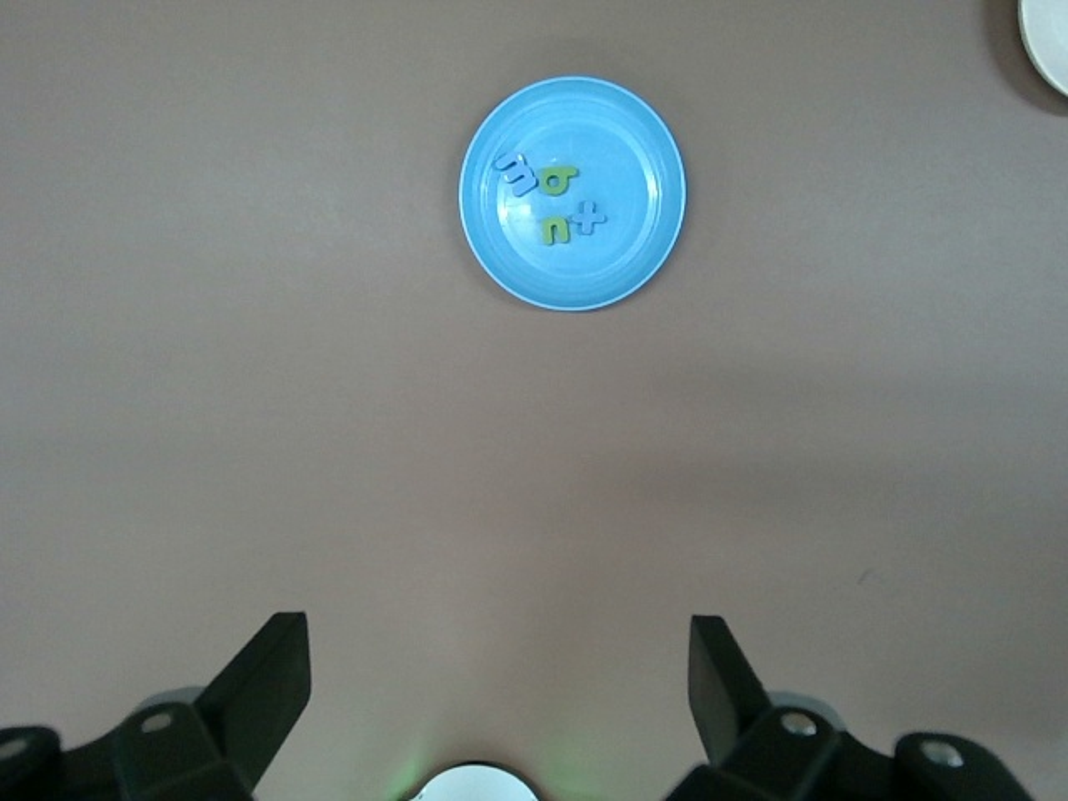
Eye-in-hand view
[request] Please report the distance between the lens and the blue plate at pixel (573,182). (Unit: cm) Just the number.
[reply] 58.4
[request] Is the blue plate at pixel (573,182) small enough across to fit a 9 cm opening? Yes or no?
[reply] No
